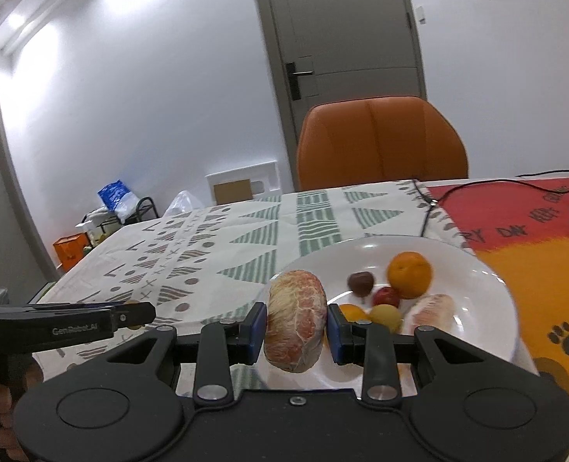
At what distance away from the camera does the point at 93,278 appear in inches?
16.40

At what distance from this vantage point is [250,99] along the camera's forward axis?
1.587m

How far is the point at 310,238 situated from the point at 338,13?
5.180 feet

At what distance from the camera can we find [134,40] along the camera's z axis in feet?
4.689

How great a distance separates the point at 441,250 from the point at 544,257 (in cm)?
16.4

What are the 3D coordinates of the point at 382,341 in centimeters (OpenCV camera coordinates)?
(2.9, 3.4, 8.0)

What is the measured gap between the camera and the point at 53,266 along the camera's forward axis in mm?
2146

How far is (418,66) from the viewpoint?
1.376 m

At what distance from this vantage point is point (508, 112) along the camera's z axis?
728 mm

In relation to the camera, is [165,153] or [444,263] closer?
[444,263]

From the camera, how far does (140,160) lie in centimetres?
181.4

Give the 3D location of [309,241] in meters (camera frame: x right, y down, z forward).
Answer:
(0.033, 0.013, 0.380)

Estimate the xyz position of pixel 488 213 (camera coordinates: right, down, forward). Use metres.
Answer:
(0.307, -0.029, 0.361)

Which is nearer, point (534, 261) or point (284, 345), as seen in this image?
point (284, 345)

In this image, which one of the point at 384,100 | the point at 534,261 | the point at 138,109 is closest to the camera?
the point at 534,261

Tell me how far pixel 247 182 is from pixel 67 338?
66.33 inches

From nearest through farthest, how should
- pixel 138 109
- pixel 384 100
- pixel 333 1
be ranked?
pixel 384 100 → pixel 333 1 → pixel 138 109

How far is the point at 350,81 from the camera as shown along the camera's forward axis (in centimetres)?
148.2

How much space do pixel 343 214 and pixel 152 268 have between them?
30.1cm

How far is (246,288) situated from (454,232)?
0.251 m

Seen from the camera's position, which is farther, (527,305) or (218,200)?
(218,200)

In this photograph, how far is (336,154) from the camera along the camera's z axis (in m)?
0.729

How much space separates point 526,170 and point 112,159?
2.385m
